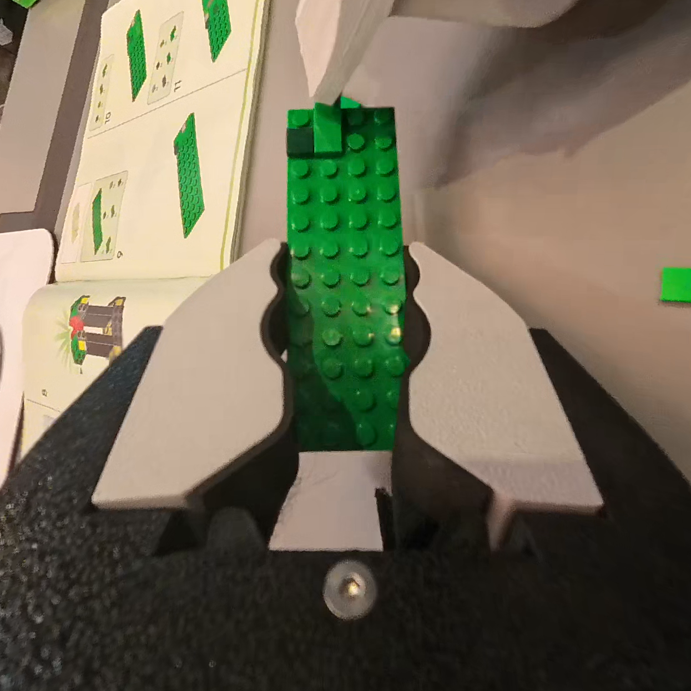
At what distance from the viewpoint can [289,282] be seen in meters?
0.12

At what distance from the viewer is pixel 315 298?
0.12 meters

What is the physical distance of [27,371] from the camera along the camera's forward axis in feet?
0.94

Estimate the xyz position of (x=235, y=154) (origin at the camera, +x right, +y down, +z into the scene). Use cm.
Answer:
(-5.1, -9.1, 19.6)

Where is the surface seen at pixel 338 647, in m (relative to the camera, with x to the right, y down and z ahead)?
(-0.001, 0.030, 0.051)

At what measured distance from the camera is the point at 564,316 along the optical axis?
118 mm

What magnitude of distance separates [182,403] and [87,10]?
0.41m

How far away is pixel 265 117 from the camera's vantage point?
191 mm

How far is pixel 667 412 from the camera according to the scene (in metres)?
0.11

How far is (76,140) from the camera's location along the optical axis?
12.13 inches

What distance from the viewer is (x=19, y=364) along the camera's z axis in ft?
1.02

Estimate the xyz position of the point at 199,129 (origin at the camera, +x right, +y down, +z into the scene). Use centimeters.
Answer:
(-7.5, -11.3, 21.4)

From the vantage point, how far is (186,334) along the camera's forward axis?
0.09 meters
